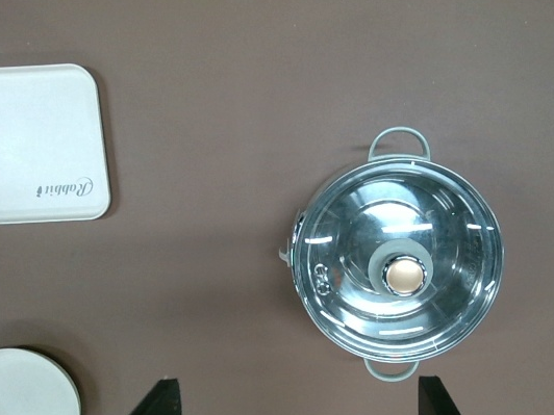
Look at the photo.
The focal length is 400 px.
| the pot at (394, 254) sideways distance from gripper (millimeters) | right by 84 |
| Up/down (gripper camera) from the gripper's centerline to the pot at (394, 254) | up |
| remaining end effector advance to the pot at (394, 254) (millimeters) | 258 |
